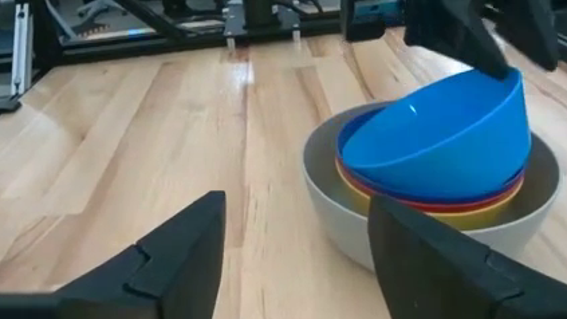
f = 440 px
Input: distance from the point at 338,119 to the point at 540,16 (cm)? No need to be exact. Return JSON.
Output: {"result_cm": 15}
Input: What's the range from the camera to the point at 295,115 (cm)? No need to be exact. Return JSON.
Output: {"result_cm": 48}
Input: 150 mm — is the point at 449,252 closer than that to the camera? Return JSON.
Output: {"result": true}
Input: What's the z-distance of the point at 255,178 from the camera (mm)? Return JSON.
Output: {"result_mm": 391}
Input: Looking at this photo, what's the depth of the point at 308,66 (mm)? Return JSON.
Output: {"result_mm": 606}
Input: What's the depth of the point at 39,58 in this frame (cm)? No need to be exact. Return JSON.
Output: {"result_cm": 70}
